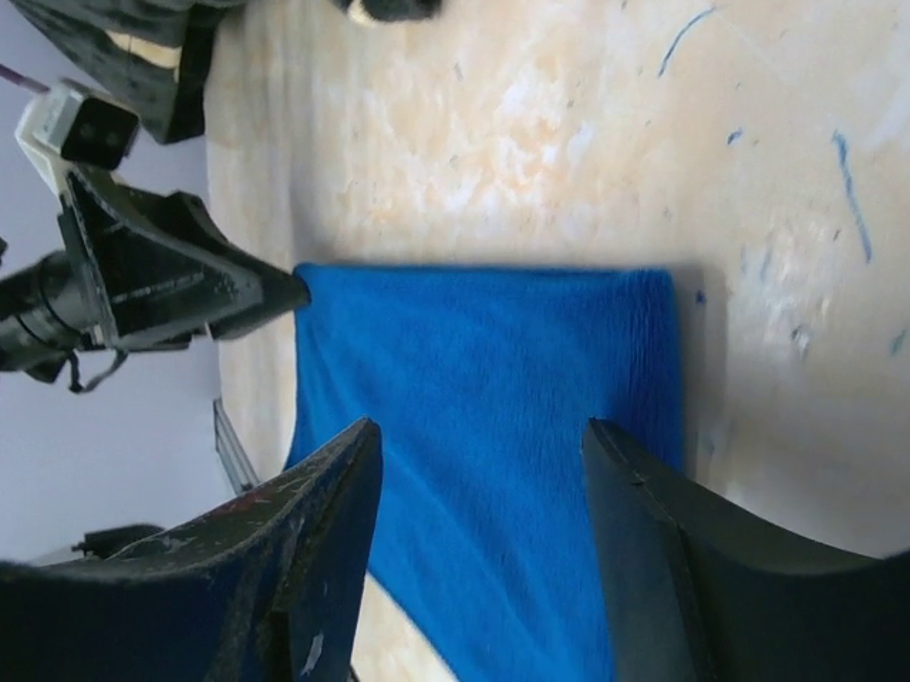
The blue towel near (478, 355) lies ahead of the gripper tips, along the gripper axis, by 2.1 inches.
